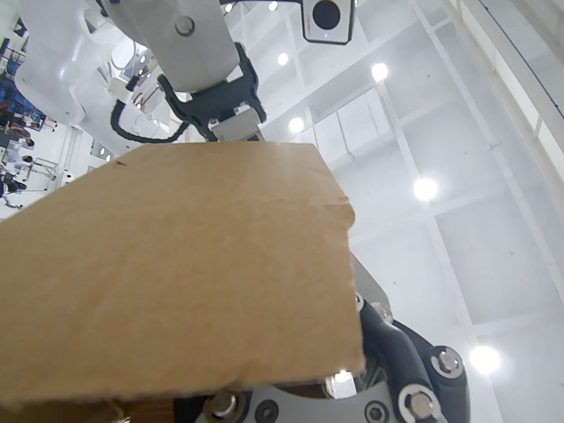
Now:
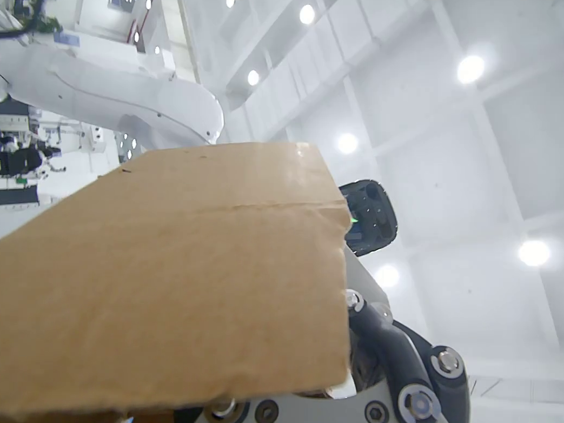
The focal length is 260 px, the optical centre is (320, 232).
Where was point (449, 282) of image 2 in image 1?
hidden
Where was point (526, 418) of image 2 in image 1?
out of view
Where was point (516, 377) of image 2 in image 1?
out of view
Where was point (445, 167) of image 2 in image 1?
[403, 267]
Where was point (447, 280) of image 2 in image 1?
hidden
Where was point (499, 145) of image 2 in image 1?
[449, 253]
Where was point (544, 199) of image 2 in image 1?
[490, 306]
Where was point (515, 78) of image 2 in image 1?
[461, 201]
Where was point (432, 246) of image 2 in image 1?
hidden
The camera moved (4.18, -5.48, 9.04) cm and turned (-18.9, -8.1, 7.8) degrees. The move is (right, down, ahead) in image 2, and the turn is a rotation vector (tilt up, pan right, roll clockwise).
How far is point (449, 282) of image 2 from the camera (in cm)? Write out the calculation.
Match in image 1: hidden, so can't triangulate
Estimated depth ≈ 441.9 cm
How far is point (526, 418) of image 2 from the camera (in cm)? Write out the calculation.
Match in image 1: out of view, so can't triangulate
Estimated depth ≈ 358.1 cm
